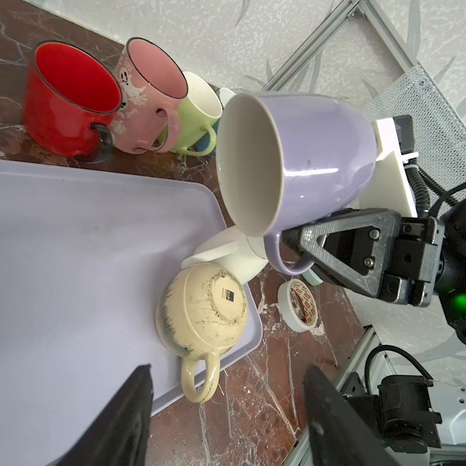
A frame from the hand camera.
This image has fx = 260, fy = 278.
Q1. If the lens is focused on the lilac mug at (296, 143), should I tell the photographer to turn the focus farther or nearer to sharpen the cream mug at (203, 306)?
A1. Farther

Q2. In a swap of the lilac mug at (296, 143) and the cream mug at (203, 306), is the cream mug at (203, 306)'s trip across the image toward the left or right?
A2. Right

Q3. Rotate the picture so its right edge becomes the top. Is the cream mug at (203, 306) now below or above the lilac mug at (296, 143)?
A3. Below

Q4. If the photo is revealed on screen with a downward wipe, which of the pink mug at (159, 104) or the cream mug at (203, 306) shows up first?
A4. The pink mug

Q5. After rotating this photo by 360 degrees, is the white mug at (231, 249) to the right or left of the pink mug at (159, 104)?
A5. Right

